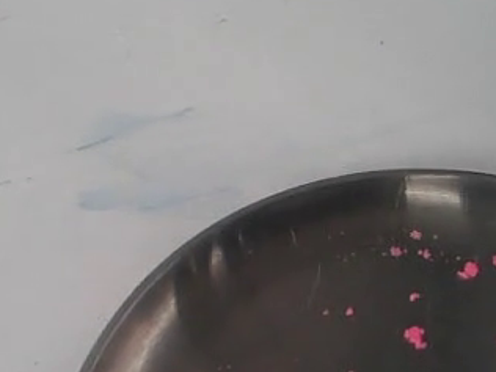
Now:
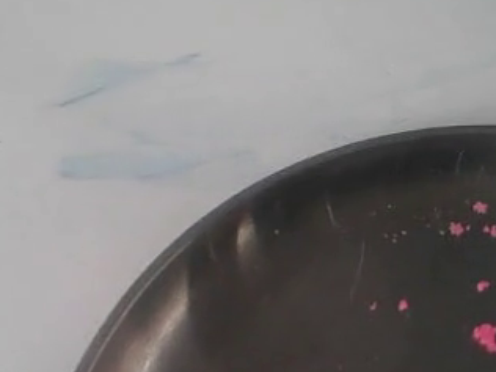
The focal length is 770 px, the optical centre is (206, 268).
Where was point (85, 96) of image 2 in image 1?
[99, 142]
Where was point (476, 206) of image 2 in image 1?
[412, 234]
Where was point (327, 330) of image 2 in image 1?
[288, 330]
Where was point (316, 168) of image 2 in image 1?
[282, 202]
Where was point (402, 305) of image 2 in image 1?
[349, 311]
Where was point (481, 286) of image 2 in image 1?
[413, 297]
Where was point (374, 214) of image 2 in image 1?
[329, 239]
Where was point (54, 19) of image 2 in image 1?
[74, 79]
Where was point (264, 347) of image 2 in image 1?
[237, 342]
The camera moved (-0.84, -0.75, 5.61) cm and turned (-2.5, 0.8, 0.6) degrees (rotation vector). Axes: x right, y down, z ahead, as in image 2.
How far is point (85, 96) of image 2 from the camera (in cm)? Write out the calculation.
Same point in image 1: (99, 142)
Lens distortion: small
Corrected for the turn = (99, 142) rotated by (2.5, -0.8, -0.6) degrees = (86, 108)
Disparity in y = 108 - 96 = 12 px
Pixels from centre = 108 - 268 = -160 px
Depth = (focal length × move down - pixels from centre × move ahead) / disparity = (770 × (-0.75) - (-160) × 5.61) / 12 = (-577.5 - (-897.6)) / 12 = 320.1 / 12 = 26.7 cm
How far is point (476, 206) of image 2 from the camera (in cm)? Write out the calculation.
Same point in image 1: (412, 234)
Lens distortion: small
Corrected for the turn = (412, 234) rotated by (2.5, -0.8, -0.6) degrees = (401, 198)
Disparity in x = 401 - 476 = -75 px
Pixels from centre = 401 - 206 = 195 px
Depth = (focal length × move right - pixels from centre × move ahead) / disparity = (770 × (-0.84) - 195 × 5.61) / (-75) = (-646.8 - 1093.95) / (-75) = -1740.75 / (-75) = 23.2 cm
